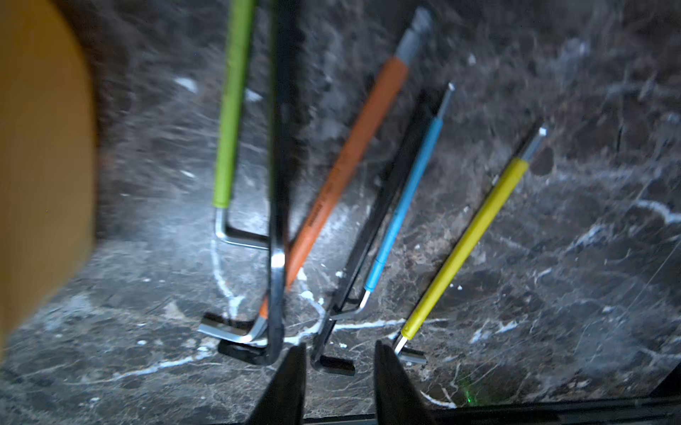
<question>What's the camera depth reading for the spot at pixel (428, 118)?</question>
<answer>12.5 centimetres</answer>
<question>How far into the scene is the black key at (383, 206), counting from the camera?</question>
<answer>13.9 centimetres</answer>
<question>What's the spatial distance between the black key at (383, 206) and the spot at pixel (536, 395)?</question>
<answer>29.2 centimetres</answer>
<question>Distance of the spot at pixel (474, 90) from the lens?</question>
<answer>12.5 centimetres</answer>
